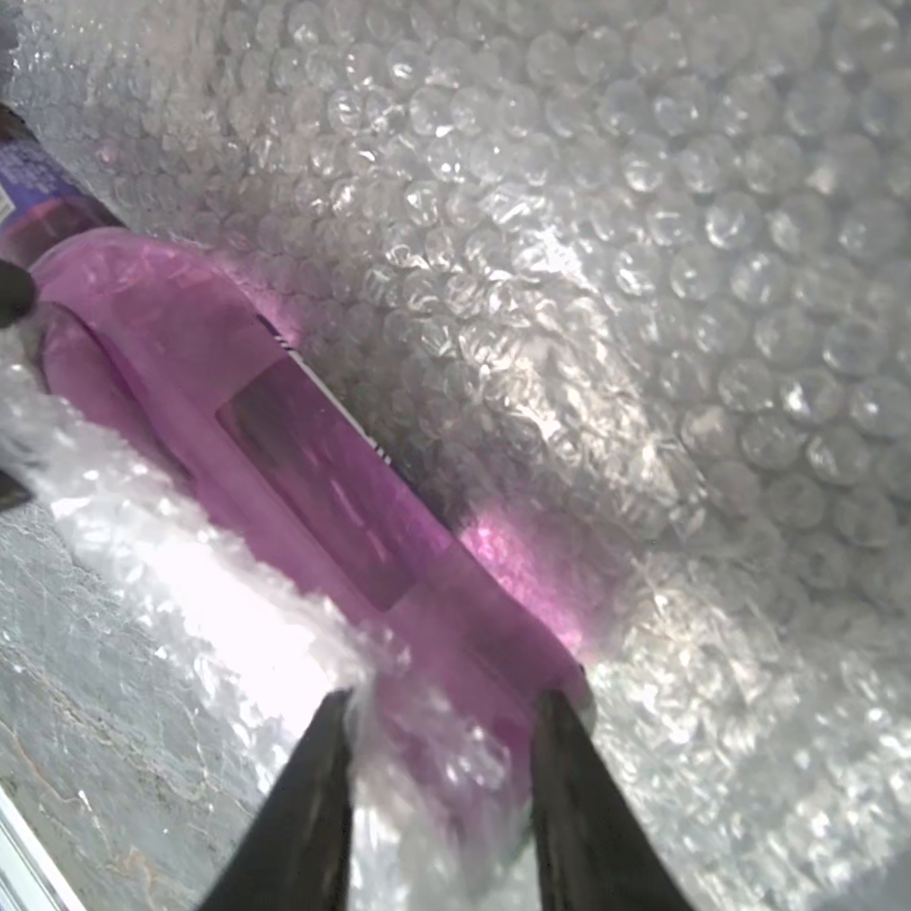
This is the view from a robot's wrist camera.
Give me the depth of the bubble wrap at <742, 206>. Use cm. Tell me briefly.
11.1 cm or so.
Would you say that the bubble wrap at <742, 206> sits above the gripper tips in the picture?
Yep.
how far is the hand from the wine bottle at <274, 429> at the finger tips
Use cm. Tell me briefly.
roughly 6.7 cm
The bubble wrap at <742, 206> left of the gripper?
nope
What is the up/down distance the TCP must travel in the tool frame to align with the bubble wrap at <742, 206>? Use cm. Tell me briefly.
Approximately 6.4 cm up.
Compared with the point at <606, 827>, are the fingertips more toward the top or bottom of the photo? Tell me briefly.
The fingertips are closer to the top edge than the point at <606, 827>.
